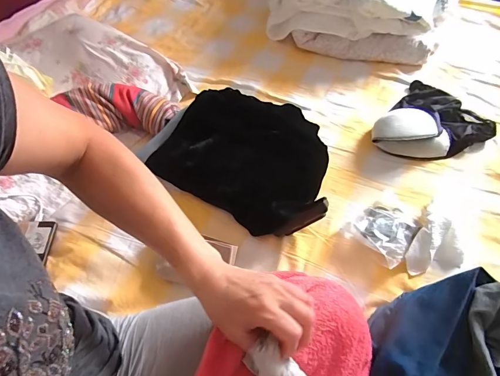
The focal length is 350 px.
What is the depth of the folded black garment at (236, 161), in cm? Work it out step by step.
Edges: (181, 117), (327, 209)
True size ≈ 33.7 cm
Apparent size = √((327 - 181)² + (209 - 117)²) = 173 px
Depth = focal length × true size / apparent size = 350 × 33.7 / 173 = 68.2 cm
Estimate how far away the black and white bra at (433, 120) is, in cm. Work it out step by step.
Edges: (372, 127), (496, 127)
True size ≈ 26.3 cm
Apparent size = 496 - 372 = 124 px
Depth = focal length × true size / apparent size = 350 × 26.3 / 124 = 74.2 cm
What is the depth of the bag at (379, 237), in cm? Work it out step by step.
Edges: (355, 217), (404, 258)
True size ≈ 11.1 cm
Apparent size = √((404 - 355)² + (258 - 217)²) = 64 px
Depth = focal length × true size / apparent size = 350 × 11.1 / 64 = 60.7 cm
